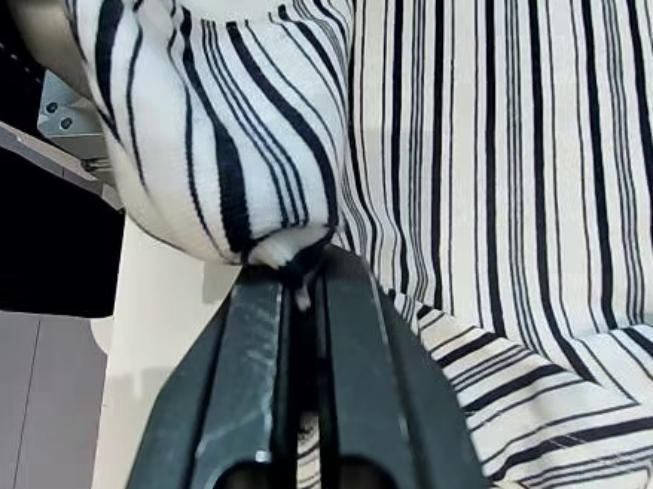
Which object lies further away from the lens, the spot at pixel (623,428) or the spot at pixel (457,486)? spot at pixel (623,428)
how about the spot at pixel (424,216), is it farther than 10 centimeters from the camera Yes
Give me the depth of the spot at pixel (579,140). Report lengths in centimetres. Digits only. 17.6
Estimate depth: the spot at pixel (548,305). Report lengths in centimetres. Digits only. 16.8
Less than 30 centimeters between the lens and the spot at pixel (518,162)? Yes
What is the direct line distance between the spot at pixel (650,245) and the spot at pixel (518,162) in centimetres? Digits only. 5.5
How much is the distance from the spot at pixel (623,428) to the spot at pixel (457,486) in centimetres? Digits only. 13.3
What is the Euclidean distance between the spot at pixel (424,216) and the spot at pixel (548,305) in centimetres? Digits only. 5.4
